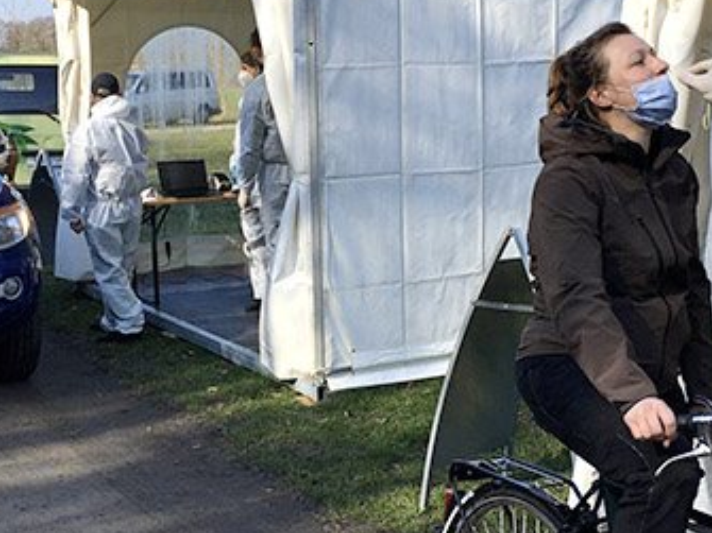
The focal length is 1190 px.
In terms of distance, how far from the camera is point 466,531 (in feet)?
11.8

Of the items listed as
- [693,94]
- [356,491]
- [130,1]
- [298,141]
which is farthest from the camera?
[130,1]

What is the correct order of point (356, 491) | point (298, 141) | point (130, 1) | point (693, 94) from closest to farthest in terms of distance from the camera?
point (693, 94), point (356, 491), point (298, 141), point (130, 1)

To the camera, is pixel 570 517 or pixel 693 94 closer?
pixel 570 517

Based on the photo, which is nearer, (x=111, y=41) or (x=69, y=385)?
(x=69, y=385)

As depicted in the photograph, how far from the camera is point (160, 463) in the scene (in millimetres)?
6036

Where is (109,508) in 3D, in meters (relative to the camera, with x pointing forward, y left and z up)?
(5.40, 1.12, -1.11)

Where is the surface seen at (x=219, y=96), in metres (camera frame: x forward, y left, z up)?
(10.83, 1.24, 1.55)

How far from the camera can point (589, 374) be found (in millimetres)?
2759

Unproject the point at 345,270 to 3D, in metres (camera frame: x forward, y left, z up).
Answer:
(7.06, 0.06, -0.03)

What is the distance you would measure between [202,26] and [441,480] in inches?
257

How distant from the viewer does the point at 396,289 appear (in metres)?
7.26

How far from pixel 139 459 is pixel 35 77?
1116 centimetres

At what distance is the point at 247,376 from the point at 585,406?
192 inches

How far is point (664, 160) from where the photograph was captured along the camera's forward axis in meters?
2.99

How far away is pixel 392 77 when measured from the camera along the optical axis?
704 centimetres

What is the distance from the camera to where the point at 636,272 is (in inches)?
113

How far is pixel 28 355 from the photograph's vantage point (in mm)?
7401

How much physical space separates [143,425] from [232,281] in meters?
4.54

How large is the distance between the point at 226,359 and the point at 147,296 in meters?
2.65

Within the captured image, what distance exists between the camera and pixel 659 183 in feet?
9.77

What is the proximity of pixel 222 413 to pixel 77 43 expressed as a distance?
4.31m

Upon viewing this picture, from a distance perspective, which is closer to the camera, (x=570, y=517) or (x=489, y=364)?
(x=570, y=517)
